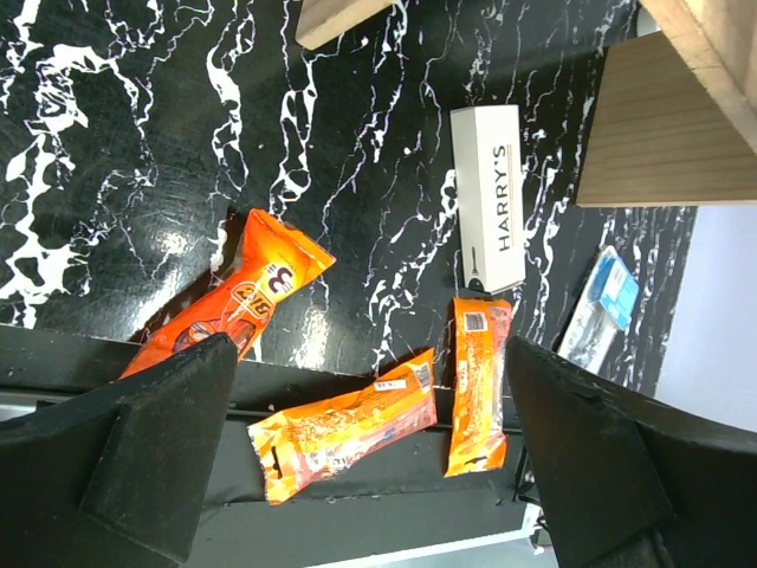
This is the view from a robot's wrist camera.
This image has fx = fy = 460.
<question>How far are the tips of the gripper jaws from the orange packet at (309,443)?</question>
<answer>About 23 centimetres from the orange packet at (309,443).</answer>
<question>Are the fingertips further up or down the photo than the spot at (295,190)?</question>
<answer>In the photo, the fingertips appear further down.</answer>
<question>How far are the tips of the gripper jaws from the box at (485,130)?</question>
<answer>About 31 centimetres from the box at (485,130).</answer>
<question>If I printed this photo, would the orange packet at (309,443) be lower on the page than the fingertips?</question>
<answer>Yes.</answer>
